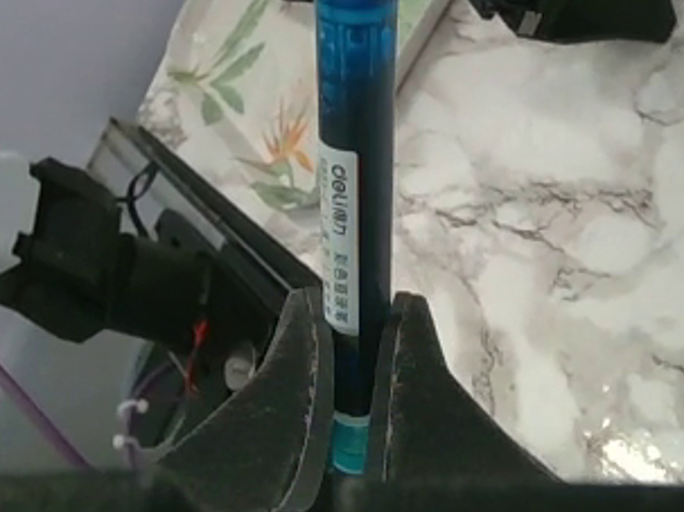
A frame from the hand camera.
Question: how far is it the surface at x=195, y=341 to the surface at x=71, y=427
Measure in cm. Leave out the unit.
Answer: 19.2

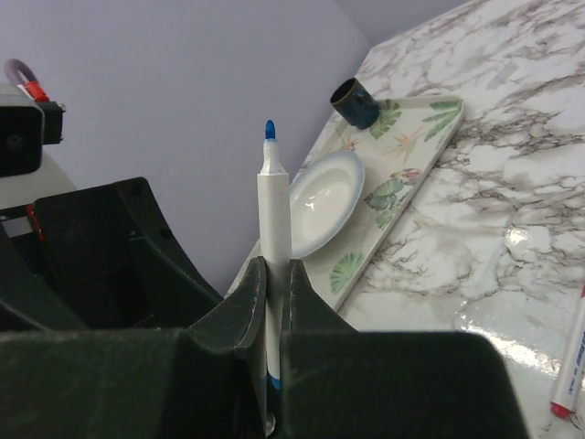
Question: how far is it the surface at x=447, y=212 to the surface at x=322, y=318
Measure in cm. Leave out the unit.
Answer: 40.3

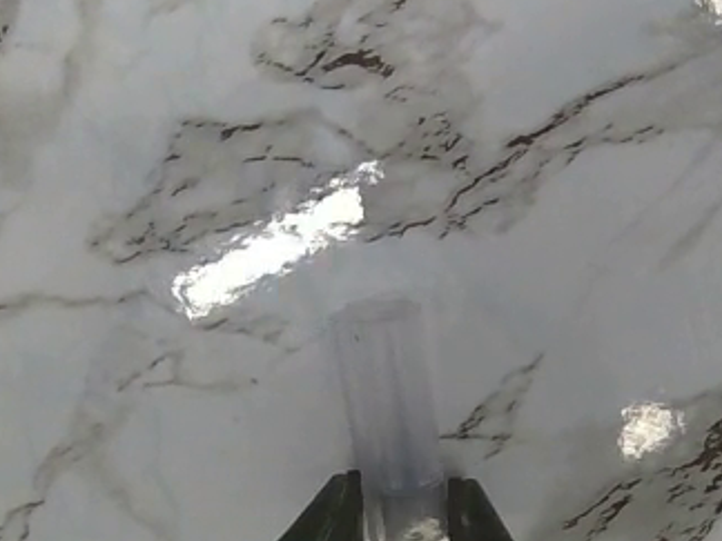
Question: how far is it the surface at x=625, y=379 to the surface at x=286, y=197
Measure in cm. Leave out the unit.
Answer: 6.1

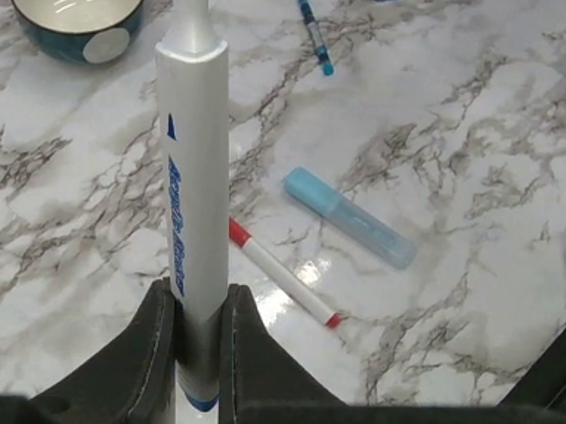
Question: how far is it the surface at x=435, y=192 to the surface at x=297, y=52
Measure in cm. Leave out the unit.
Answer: 18.6

